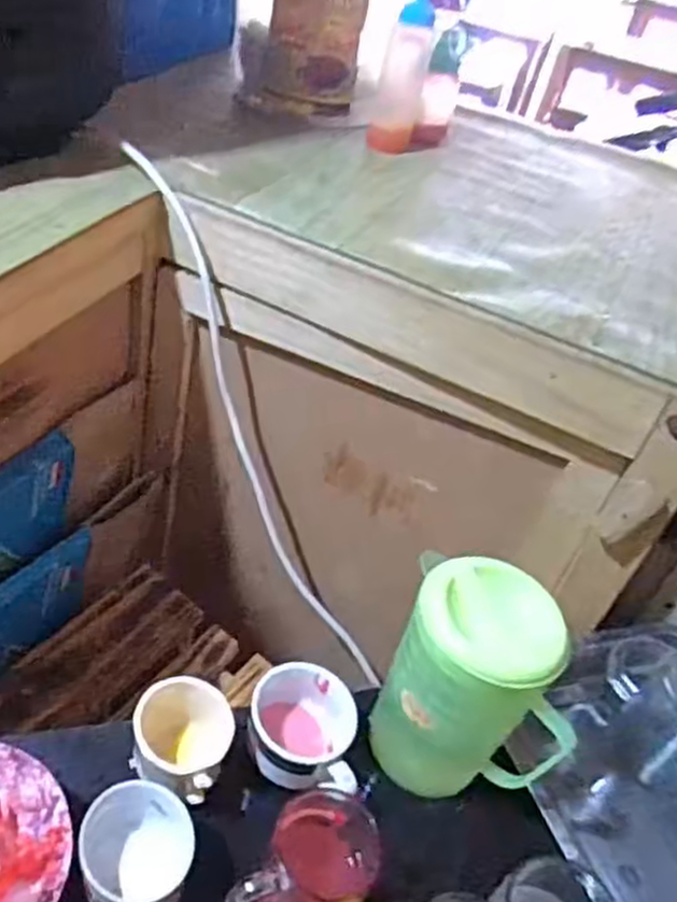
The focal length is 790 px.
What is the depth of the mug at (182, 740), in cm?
65.8
